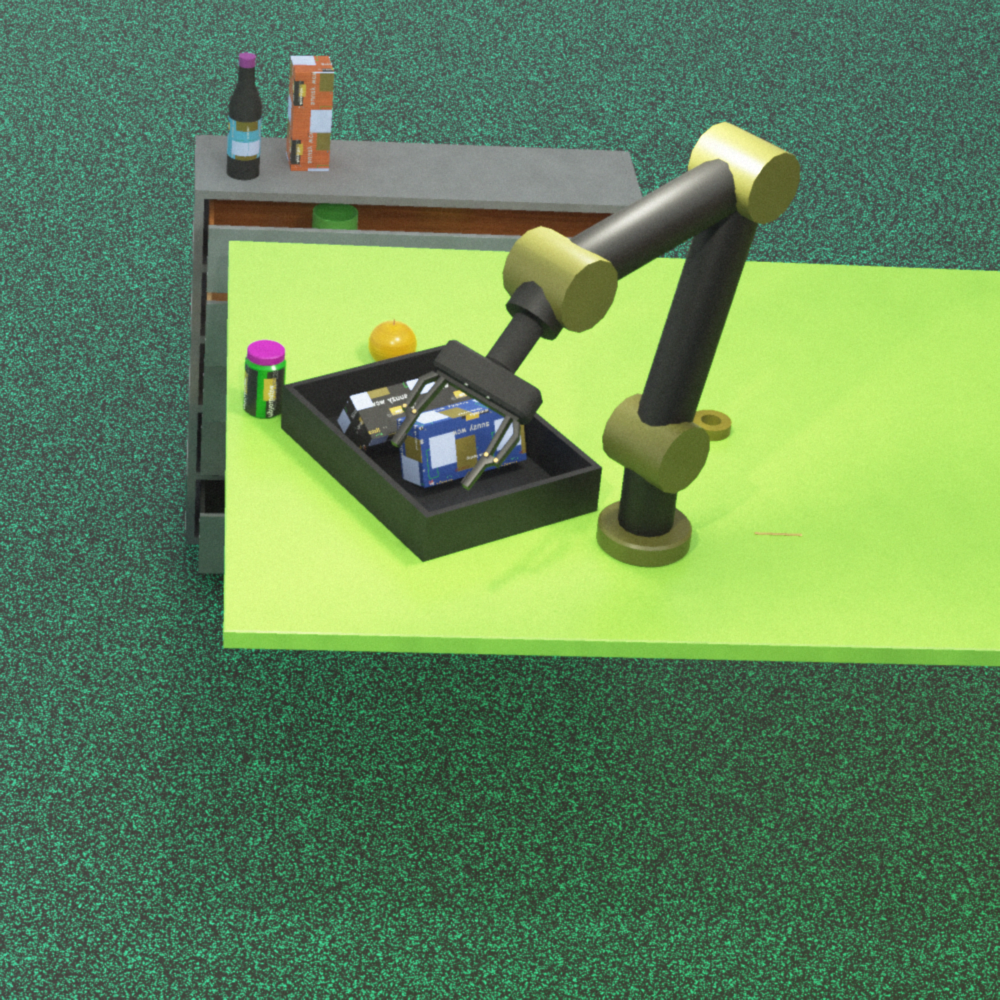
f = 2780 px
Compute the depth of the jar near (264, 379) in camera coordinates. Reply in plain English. The jar near (264, 379) sits about 4.13 meters away.
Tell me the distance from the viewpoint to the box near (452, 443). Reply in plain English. I'd estimate 4.02 meters.
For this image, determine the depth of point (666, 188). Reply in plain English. 3.67 meters from the camera.
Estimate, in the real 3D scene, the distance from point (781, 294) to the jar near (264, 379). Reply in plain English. That's roughly 0.99 meters.
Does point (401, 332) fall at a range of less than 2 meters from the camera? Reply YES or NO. NO
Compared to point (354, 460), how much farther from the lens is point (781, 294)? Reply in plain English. It's 0.67 meters deeper.
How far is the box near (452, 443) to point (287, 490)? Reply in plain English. They're about 0.25 meters apart.
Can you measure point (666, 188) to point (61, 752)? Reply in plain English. Straight line: 1.74 meters.
